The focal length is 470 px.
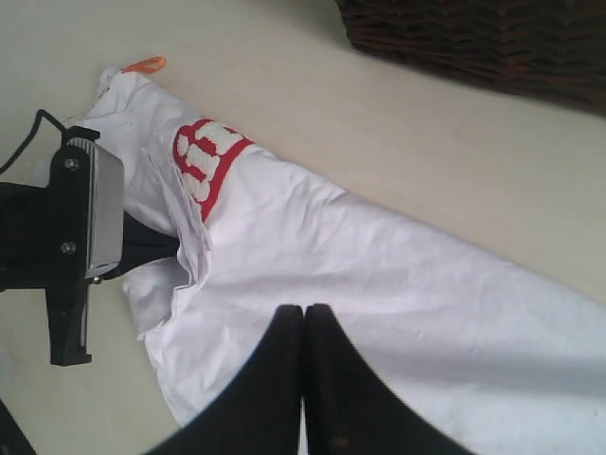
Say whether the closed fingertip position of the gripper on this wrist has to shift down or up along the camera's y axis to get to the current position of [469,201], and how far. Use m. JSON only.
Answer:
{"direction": "up", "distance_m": 0.039}

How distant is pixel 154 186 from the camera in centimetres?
47.9

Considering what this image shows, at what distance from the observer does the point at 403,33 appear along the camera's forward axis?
0.37 m

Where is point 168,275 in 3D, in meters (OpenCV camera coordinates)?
(-0.123, 0.061, 0.432)

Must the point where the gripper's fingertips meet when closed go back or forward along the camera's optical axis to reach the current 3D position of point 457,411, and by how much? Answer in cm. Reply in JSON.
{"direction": "forward", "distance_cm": 17.4}

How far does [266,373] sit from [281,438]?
0.02m

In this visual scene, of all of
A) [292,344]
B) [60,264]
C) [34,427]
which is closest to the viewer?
[292,344]

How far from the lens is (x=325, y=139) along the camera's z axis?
0.41m

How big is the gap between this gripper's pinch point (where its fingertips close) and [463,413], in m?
0.22

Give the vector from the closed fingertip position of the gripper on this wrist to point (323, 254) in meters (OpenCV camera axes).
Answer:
(0.016, 0.002, 0.250)

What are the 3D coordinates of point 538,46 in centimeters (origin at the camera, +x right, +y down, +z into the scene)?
(14.8, -10.1, 29.4)

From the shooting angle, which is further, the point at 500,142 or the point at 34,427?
the point at 34,427

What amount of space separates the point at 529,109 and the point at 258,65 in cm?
26.0

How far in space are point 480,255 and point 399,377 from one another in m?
0.10

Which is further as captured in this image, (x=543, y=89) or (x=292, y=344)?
(x=543, y=89)

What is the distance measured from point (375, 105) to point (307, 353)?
13.22 inches

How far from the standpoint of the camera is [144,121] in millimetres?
520

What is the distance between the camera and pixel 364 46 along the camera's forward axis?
41.8cm

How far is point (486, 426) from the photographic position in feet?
0.93

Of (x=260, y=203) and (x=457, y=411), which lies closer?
(x=457, y=411)

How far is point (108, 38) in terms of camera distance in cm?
60.6

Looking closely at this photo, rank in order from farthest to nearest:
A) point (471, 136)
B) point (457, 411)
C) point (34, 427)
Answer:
point (34, 427)
point (471, 136)
point (457, 411)

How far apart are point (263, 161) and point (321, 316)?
0.33 m

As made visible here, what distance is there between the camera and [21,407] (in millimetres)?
457

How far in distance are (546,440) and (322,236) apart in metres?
0.20

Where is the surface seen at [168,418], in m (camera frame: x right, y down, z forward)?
(-0.108, 0.170, 0.383)

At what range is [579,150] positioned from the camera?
0.32 metres
